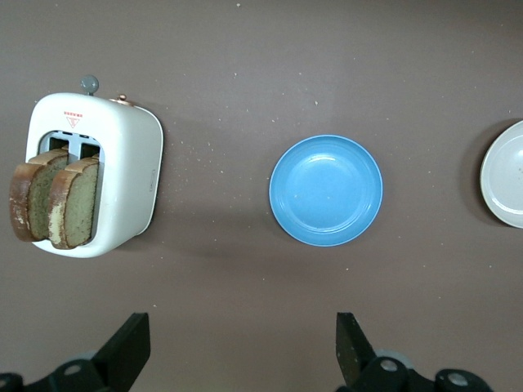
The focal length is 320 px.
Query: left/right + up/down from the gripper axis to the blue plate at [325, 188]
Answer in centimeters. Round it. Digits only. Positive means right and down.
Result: [12, -5]
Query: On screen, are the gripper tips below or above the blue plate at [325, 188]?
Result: below
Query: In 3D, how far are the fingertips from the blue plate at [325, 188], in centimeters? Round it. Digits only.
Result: 43
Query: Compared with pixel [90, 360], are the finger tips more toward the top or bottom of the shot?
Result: top
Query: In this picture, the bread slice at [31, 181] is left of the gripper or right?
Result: left
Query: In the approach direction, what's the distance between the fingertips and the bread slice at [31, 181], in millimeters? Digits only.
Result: 193
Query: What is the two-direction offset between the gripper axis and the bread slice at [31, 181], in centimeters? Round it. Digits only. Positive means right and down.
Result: [-25, -7]
